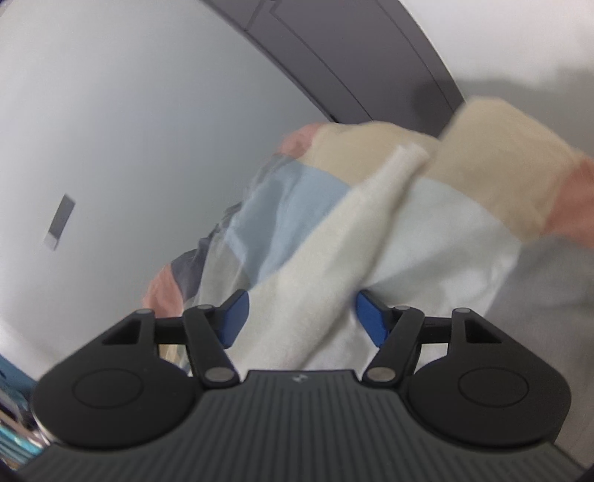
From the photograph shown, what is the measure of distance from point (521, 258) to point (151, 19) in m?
1.683

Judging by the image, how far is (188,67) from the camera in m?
1.161

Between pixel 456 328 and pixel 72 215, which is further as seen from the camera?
pixel 72 215

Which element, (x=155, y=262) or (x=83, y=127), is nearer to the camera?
(x=83, y=127)

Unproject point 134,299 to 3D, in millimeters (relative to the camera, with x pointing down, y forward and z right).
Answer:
(422, 1384, -992)

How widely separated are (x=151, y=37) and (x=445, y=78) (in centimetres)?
137.3

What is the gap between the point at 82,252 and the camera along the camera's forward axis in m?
1.194

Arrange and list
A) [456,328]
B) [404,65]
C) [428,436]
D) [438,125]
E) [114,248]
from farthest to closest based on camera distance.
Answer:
1. [114,248]
2. [438,125]
3. [404,65]
4. [456,328]
5. [428,436]

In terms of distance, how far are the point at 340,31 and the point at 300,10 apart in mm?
179

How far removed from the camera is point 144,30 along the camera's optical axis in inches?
39.20

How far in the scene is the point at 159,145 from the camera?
122.5 cm

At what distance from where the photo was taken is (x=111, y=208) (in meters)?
1.210

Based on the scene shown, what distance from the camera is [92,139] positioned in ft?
3.508

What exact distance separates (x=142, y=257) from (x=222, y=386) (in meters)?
1.559

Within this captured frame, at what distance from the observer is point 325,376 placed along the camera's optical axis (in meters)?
0.057

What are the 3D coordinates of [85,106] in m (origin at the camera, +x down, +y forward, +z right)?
(-0.623, 1.001, -1.118)

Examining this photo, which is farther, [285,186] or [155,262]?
[155,262]

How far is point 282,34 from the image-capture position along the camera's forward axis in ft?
3.213

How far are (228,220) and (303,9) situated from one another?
795 millimetres

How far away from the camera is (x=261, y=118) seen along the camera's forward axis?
54.48 inches

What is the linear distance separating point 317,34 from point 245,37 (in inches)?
23.50

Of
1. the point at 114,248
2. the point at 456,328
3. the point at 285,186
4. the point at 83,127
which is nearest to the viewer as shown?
the point at 456,328

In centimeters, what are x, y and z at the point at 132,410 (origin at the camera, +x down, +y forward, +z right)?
(3.7, 3.9, -3.5)
